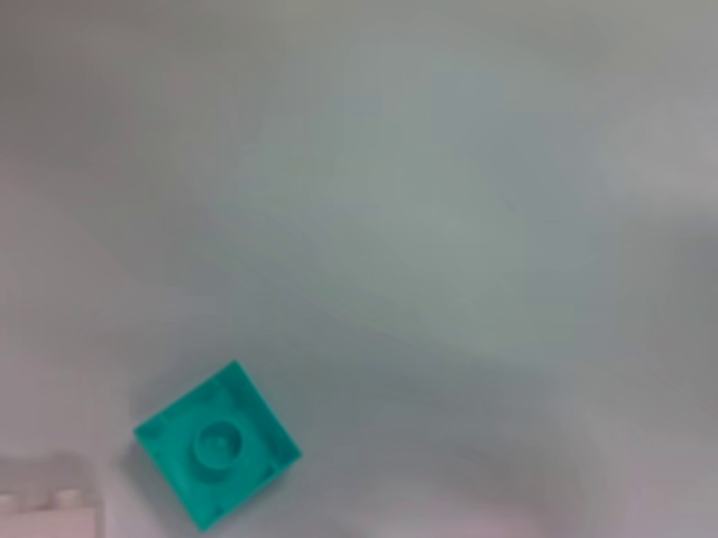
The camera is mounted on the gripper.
Relative to the camera, the surface at (506, 308) sits at a depth of 8.4 inches.
Relative to the camera, the surface at (221, 271) sits at a depth of 7.9 inches.
Seen from the camera, the surface at (145, 203) lies at a depth of 7.9 inches.
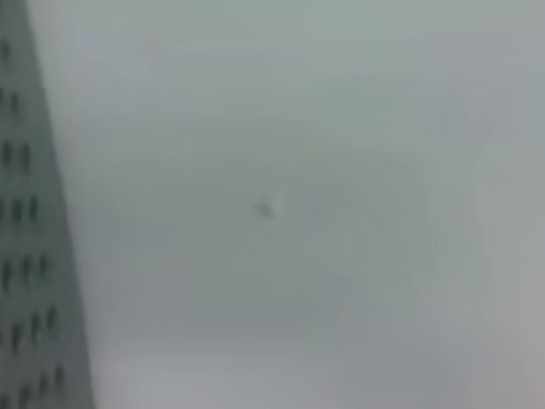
Relative to the camera, the surface at (336, 174) sits at a depth of 9.1 inches.
Relative to the camera, the surface at (146, 210) sits at a depth of 9.2 inches.
Seen from the camera, the surface at (538, 90) lies at a depth of 9.0 inches.
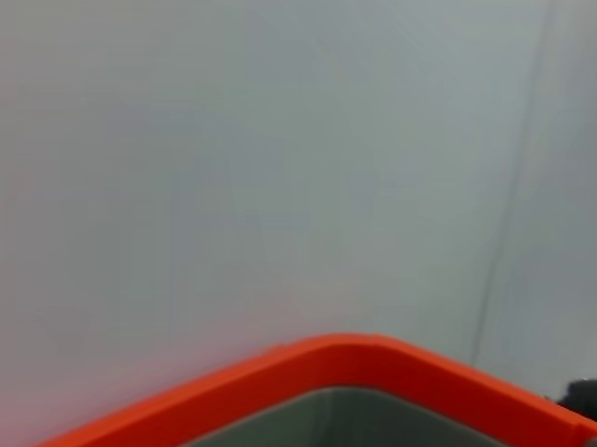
Relative to the camera, the surface at (530, 343) sits at a depth of 23.6 inches.
Relative to the camera, the surface at (260, 16) sits at a depth of 12.3 inches.
Seen from the camera, the surface at (322, 308) lies at a depth of 15.8 inches.
